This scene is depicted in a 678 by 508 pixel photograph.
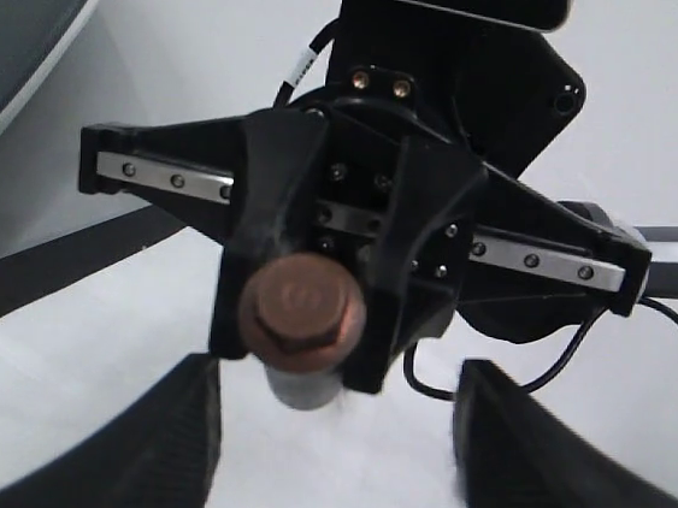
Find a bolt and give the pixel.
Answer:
(305, 317)

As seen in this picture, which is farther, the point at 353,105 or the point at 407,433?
the point at 407,433

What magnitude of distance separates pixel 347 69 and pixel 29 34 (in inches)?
16.59

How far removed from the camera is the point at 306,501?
432 mm

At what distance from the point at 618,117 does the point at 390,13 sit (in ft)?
1.535

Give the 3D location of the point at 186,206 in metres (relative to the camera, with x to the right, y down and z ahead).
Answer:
(-0.046, -0.014, 0.178)

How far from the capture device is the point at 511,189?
162mm

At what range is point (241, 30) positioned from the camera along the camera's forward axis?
65.0 cm

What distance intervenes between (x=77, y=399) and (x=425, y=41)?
34.0 cm

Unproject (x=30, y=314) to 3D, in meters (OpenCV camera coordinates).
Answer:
(-0.228, 0.045, 0.441)

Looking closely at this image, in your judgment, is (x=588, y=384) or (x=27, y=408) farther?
(x=588, y=384)

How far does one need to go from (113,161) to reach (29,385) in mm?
274

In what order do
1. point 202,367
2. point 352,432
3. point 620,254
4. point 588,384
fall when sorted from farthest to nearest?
point 588,384 > point 352,432 > point 620,254 > point 202,367

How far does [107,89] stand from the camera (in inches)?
27.58

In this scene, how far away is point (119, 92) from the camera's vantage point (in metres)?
0.699

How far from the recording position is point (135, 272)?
21.93 inches

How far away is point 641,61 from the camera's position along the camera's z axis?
21.55 inches

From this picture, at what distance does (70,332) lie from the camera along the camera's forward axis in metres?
0.447
